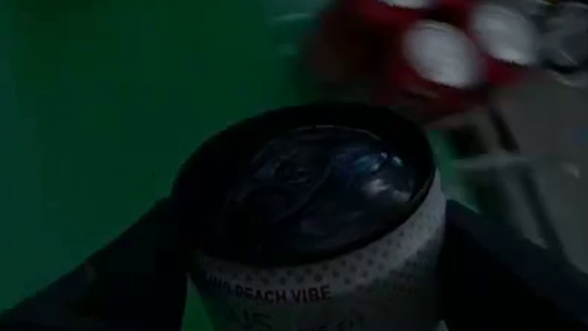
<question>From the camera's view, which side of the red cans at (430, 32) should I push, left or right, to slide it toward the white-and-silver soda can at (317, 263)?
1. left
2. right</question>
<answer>2</answer>
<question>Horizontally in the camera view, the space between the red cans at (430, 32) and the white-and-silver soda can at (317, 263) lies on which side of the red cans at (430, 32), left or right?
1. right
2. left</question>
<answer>2</answer>
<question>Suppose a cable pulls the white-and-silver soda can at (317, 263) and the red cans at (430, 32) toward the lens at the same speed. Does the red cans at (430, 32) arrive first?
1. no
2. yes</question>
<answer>1</answer>
